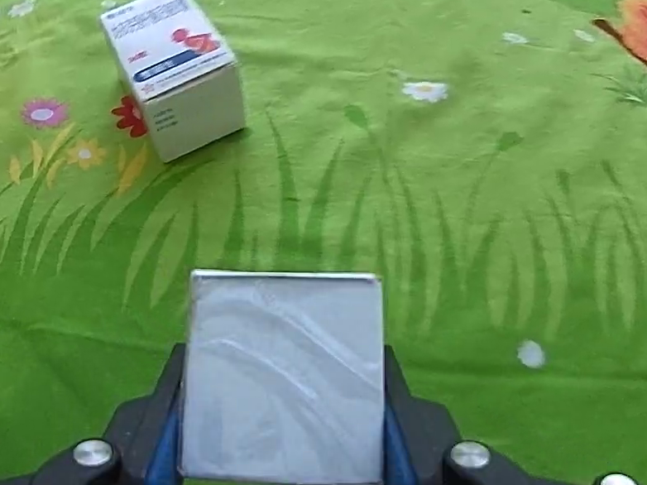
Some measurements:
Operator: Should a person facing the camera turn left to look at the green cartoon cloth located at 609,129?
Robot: Yes.
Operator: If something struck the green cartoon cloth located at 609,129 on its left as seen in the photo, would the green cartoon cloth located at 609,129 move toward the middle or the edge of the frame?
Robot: The edge.
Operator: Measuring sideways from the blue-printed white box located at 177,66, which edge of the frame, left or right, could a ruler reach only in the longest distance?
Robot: Right.
